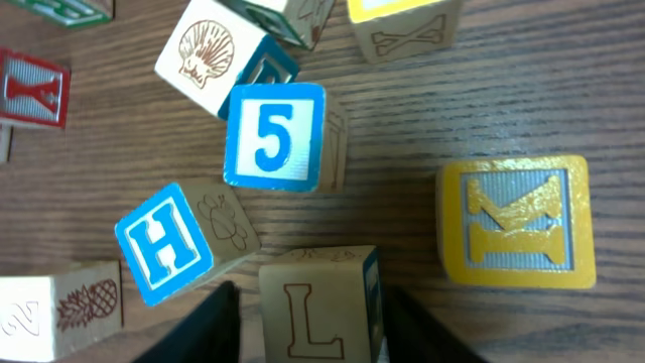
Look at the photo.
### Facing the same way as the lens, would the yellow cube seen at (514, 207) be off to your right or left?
right

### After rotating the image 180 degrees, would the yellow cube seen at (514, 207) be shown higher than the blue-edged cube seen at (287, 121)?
yes

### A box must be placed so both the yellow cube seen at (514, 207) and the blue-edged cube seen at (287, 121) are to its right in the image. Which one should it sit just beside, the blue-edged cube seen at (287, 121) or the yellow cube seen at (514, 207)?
the blue-edged cube

